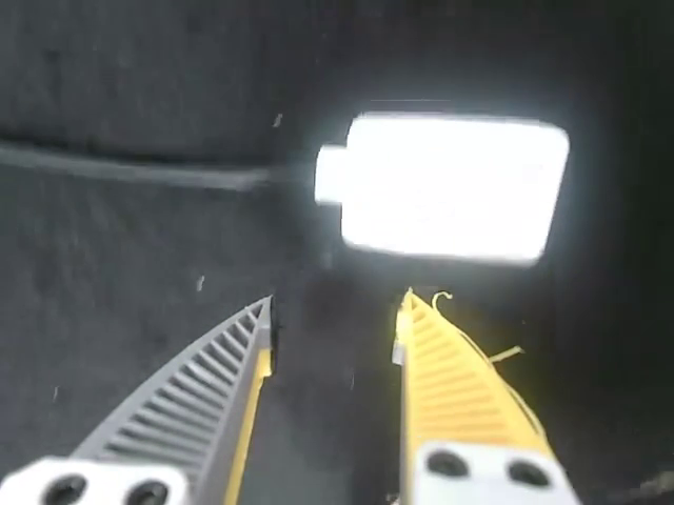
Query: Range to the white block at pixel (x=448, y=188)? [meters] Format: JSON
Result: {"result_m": 0.110}
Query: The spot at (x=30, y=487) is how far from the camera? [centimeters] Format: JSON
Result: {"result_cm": 6.7}
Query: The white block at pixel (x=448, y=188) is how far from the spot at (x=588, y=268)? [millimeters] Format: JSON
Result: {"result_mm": 60}
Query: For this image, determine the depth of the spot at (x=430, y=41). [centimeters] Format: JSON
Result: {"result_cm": 11.9}
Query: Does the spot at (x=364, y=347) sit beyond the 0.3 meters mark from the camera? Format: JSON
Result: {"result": false}
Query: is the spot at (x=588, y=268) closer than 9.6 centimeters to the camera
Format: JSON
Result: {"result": false}
